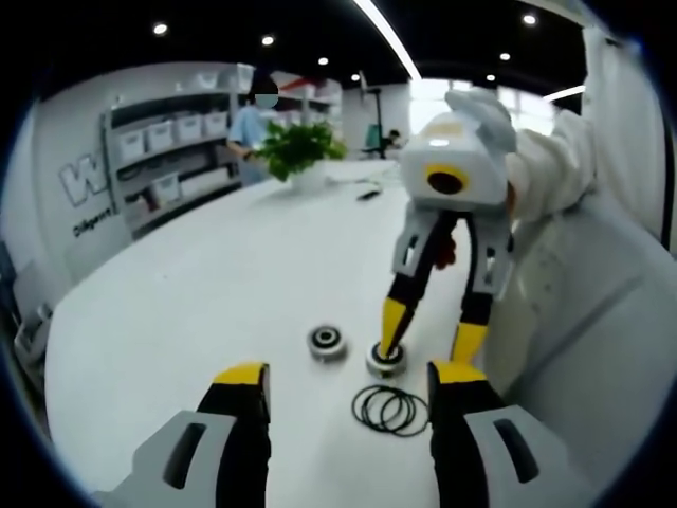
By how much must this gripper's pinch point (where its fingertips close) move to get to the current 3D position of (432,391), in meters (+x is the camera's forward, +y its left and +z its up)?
(-0.030, -0.037, -0.002)

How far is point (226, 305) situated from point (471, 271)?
32.0cm

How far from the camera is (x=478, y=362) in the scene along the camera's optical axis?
7.50 inches

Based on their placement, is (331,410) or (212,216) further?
(212,216)

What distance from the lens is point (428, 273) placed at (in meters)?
0.18

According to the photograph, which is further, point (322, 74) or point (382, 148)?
point (322, 74)

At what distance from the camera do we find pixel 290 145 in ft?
2.44

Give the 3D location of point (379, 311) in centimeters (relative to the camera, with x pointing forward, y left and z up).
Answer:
(27.8, -4.4, -6.5)

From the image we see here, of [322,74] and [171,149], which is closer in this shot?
[171,149]

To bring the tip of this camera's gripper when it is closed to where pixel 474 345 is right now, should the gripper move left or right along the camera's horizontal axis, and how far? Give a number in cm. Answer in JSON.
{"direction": "right", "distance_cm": 8.7}

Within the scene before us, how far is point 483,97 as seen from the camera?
92 mm

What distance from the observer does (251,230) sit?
0.58 m

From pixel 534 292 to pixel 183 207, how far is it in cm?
290.6

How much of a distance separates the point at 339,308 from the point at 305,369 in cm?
9.9

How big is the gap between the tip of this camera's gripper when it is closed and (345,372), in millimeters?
105

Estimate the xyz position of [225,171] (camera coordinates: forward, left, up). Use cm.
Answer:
(235.9, 146.6, 108.9)

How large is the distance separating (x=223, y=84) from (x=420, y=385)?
309.3 cm

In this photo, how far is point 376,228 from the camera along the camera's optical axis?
507 millimetres

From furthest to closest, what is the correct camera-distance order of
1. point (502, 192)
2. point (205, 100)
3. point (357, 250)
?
point (205, 100) > point (357, 250) > point (502, 192)

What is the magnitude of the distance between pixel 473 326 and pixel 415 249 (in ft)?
0.25

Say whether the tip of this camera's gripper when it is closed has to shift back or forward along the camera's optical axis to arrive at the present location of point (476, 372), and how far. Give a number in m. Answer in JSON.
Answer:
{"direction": "back", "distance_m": 0.036}

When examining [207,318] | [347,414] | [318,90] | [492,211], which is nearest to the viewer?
[492,211]

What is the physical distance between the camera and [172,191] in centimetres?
174.1

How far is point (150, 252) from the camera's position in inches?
21.07

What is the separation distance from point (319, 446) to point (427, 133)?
0.24 m

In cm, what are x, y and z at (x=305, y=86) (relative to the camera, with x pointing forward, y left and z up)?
(287.9, 64.9, 288.1)

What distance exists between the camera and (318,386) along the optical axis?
0.630ft
